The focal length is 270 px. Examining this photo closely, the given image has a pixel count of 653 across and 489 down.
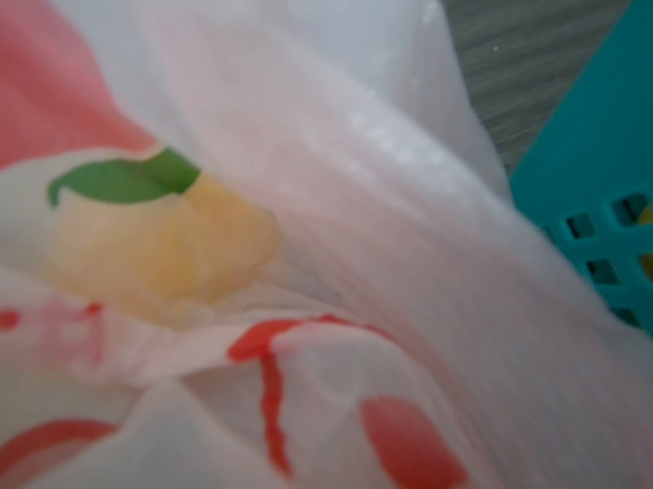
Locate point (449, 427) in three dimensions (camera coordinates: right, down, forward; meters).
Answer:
(0.046, 0.065, 0.109)

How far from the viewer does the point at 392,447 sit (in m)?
0.100

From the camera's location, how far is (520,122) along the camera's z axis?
0.139m

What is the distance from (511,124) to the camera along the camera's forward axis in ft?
0.454

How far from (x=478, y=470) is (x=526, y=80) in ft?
0.534

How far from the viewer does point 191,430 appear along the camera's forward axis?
7.6 centimetres

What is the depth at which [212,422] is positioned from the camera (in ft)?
0.310

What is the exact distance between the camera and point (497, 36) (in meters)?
0.148

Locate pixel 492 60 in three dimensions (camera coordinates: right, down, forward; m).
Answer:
(0.081, -0.085, 0.145)

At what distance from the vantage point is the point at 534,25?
0.151 meters

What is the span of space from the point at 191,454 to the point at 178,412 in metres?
0.015

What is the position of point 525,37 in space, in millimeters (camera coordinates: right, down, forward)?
(98, -97, 149)

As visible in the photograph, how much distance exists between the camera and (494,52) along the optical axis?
0.146 m

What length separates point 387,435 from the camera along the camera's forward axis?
4.01 inches
